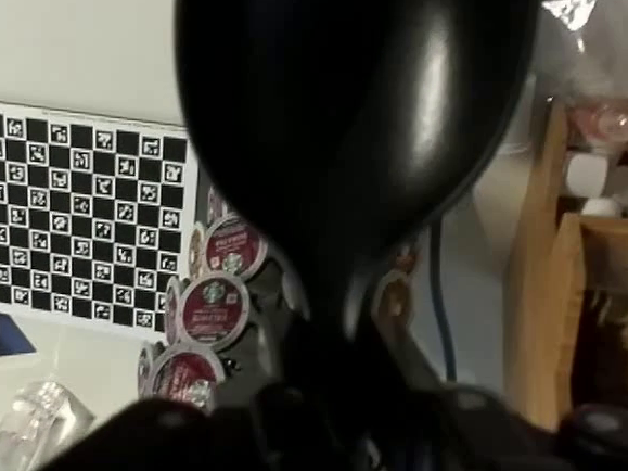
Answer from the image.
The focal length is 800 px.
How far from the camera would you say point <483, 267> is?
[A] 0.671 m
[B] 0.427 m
A
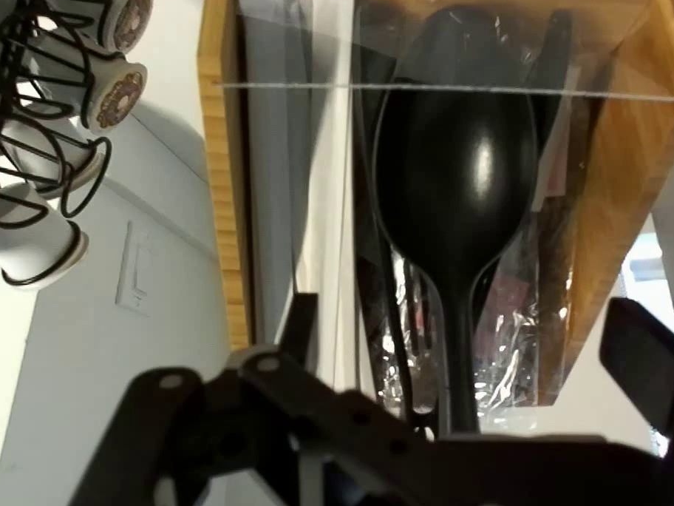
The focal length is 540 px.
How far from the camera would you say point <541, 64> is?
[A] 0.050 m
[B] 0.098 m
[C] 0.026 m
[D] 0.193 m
D
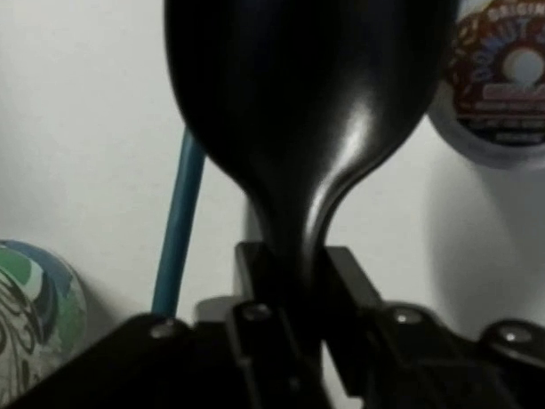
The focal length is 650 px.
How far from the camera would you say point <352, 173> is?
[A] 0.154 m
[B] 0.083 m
A
